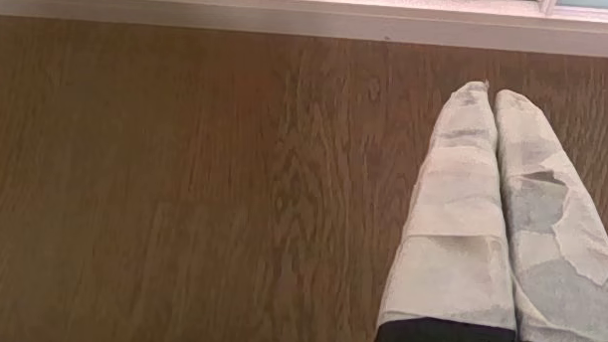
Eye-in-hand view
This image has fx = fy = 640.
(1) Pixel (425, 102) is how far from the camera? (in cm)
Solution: 78.1
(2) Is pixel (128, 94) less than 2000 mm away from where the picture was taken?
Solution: Yes
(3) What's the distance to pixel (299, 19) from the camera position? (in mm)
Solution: 799
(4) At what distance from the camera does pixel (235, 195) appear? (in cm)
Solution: 78.0
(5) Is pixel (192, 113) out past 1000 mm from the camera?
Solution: No
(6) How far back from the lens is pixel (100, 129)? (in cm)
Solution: 82.8
